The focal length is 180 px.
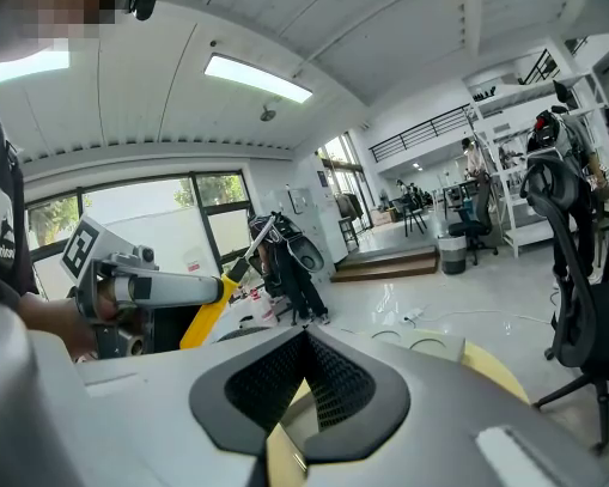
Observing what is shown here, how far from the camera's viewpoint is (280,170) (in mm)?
3553

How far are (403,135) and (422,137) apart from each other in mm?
776

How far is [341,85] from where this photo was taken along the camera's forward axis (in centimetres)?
188.5

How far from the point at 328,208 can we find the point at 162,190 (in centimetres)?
345.4

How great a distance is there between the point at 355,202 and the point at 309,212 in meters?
2.089

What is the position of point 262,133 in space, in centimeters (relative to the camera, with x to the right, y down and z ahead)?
(-72.1, -187.7, 276.9)

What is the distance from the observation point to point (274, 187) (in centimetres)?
338.8

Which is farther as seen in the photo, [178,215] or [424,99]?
[424,99]

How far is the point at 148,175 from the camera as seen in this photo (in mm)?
2107

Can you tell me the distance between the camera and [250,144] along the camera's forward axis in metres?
2.996

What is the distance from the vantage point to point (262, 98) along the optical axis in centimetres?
192.6

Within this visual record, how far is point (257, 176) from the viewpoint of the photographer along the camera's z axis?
10.377 feet

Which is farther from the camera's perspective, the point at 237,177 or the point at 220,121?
the point at 237,177

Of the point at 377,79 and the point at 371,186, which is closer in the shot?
the point at 377,79

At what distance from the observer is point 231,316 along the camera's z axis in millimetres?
2156

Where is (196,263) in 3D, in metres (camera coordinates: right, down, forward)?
(-1.294, 0.247, 1.994)

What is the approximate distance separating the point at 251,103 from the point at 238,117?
12.59 inches
